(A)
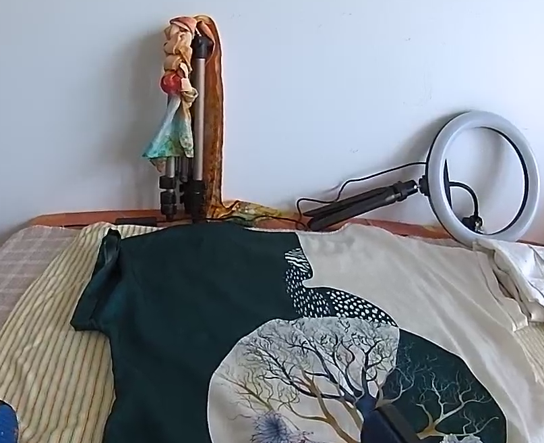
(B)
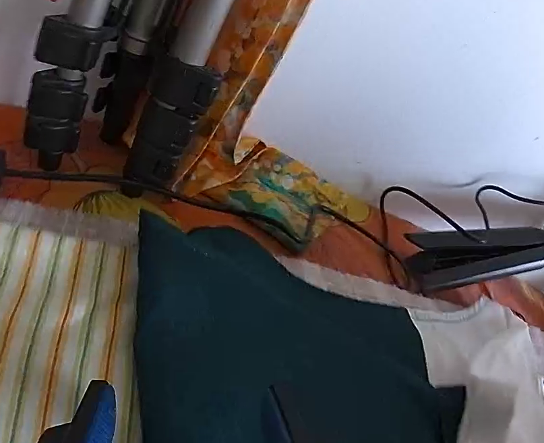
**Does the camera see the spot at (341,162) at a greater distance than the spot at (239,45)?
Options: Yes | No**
Yes

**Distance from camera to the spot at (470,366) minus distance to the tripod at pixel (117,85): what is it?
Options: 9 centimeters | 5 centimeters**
5 centimeters

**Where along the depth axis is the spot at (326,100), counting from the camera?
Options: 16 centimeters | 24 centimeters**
24 centimeters

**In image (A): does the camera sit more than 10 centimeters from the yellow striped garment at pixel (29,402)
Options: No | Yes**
Yes

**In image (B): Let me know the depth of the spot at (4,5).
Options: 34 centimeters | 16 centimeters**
16 centimeters

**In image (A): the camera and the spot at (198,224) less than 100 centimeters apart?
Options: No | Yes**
Yes

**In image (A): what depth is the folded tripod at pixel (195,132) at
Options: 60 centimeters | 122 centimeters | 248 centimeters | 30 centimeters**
60 centimeters

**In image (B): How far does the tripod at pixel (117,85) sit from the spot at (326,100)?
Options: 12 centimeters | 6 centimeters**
12 centimeters

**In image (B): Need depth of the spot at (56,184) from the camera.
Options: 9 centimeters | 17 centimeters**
17 centimeters

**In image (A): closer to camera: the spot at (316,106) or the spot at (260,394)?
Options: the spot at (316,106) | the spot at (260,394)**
the spot at (260,394)

